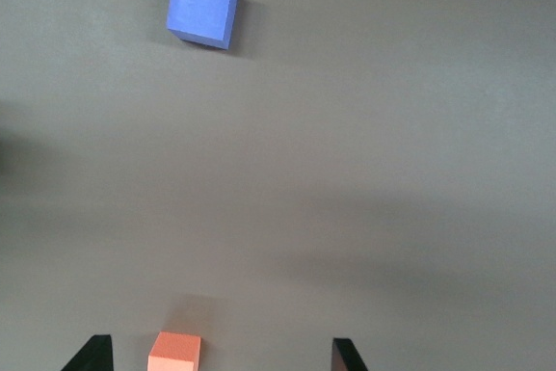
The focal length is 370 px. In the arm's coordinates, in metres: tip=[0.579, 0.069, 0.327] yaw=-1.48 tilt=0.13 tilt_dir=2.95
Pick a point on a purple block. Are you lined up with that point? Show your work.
Purple block: pixel (202, 9)
Where the gripper would land: (248, 194)
Offset right in the picture ≈ -0.042 m
Offset up in the picture ≈ 0.204 m
Picture right, in the arm's axes = (cos(yaw), sin(yaw)) = (cos(-1.48), sin(-1.48)) = (0.091, -0.996)
Picture up, in the arm's axes = (-sin(yaw), cos(yaw)) = (0.996, 0.091)
Move = offset right * picture right + offset up * picture up = -0.042 * (0.091, -0.996) + 0.204 * (0.996, 0.091) = (0.199, 0.060) m
Target = tip + move = (0.579, 0.069) + (0.199, 0.060) = (0.778, 0.129) m
Length of the move = sqrt(0.199^2 + 0.060^2) = 0.208 m
Lined up (within 0.02 m)? 0.208 >= 0.02, so no
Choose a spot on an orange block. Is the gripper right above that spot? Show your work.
Orange block: pixel (173, 365)
Where the gripper would land: (248, 194)
Offset right in the picture ≈ -0.098 m
Offset up in the picture ≈ -0.219 m
Picture right, in the arm's axes = (cos(yaw), sin(yaw)) = (cos(-1.48), sin(-1.48)) = (0.091, -0.996)
Picture up, in the arm's axes = (-sin(yaw), cos(yaw)) = (0.996, 0.091)
Move = offset right * picture right + offset up * picture up = -0.098 * (0.091, -0.996) + (-0.219) * (0.996, 0.091) = (-0.227, 0.078) m
Target = tip + move = (0.579, 0.069) + (-0.227, 0.078) = (0.352, 0.147) m
Length of the move = sqrt((-0.227)^2 + 0.078^2) = 0.240 m
Lined up (within 0.02 m)? 0.240 >= 0.02, so no
